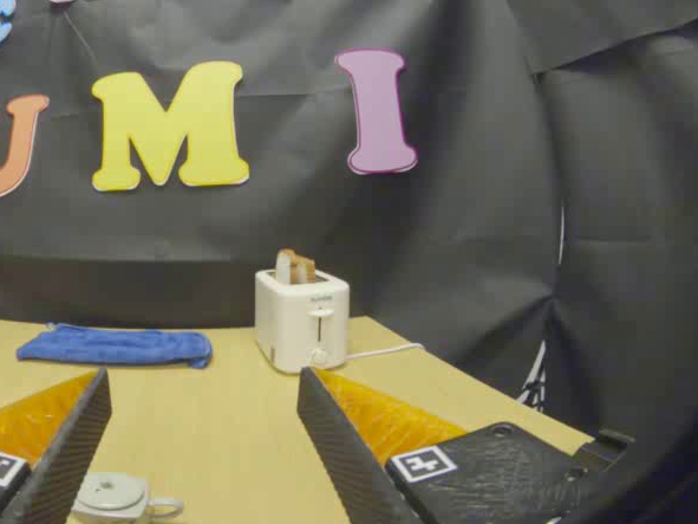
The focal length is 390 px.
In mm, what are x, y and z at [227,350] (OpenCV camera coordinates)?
(-216, 195, 666)

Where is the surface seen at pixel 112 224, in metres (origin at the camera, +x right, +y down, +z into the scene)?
(-0.491, -0.082, 0.669)

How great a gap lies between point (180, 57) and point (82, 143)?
12.98 inches

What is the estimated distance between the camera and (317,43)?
72.7 cm

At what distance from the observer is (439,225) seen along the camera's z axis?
2.662ft

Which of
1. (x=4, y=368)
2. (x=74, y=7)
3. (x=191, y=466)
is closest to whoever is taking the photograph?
(x=191, y=466)

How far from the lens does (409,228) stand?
81.0cm

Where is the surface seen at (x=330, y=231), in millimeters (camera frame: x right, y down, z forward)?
(-39, -72, 780)

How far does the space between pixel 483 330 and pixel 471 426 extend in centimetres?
45.8

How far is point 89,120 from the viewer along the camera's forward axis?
2.072 feet

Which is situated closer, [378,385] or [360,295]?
[378,385]

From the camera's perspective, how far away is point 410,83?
0.749m

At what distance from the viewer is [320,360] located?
0.579 meters

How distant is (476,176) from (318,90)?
412mm

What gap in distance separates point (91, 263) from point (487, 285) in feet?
2.907

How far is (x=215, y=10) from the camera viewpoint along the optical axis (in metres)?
0.677

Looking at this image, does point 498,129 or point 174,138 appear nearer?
point 174,138

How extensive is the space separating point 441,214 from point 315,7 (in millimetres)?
625

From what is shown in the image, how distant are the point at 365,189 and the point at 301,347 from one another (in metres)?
0.388

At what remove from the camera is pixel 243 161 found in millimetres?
723

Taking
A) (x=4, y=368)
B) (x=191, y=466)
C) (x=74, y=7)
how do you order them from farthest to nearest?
1. (x=74, y=7)
2. (x=4, y=368)
3. (x=191, y=466)

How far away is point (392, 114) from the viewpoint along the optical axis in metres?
0.737

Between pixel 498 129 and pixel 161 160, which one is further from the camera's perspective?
pixel 498 129
